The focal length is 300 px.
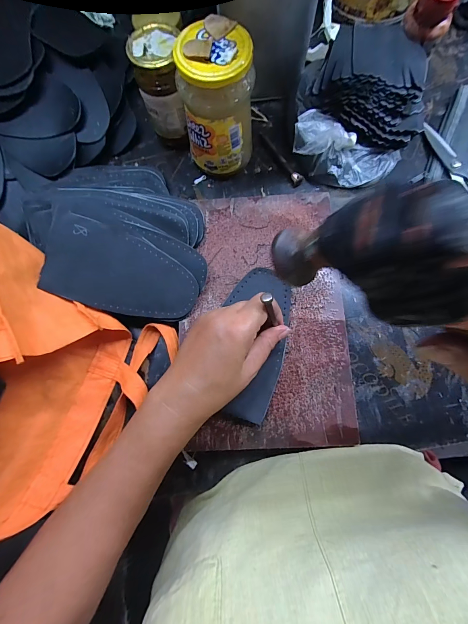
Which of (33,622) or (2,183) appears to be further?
(2,183)

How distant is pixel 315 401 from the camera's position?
30.5cm

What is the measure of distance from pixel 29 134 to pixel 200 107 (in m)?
0.242

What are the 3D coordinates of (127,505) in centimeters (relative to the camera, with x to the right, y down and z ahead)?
(-8.2, 14.8, 22.8)

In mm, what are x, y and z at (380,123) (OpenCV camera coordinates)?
(170, -219, 345)

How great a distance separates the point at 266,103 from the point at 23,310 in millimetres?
403

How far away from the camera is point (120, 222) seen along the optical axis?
32.4 cm

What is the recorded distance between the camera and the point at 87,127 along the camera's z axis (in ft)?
1.266

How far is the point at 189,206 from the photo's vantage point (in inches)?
13.40

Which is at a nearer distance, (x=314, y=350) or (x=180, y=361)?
(x=180, y=361)

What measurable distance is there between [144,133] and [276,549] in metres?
0.483

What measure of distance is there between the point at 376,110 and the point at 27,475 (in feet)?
1.736

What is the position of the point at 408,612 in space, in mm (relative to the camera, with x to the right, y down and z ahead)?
(88, 152, 150)

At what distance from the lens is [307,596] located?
16.4cm

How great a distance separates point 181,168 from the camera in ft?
1.308

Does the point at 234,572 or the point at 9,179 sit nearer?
the point at 234,572

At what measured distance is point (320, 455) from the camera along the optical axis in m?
0.287

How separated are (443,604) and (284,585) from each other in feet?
0.259

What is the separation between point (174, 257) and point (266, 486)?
0.780 ft

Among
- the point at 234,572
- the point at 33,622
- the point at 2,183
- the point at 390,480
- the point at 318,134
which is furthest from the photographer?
the point at 2,183

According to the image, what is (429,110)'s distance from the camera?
0.407 m

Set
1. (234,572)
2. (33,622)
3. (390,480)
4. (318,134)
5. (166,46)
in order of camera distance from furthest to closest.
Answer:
1. (318,134)
2. (166,46)
3. (390,480)
4. (33,622)
5. (234,572)

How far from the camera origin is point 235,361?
0.244m
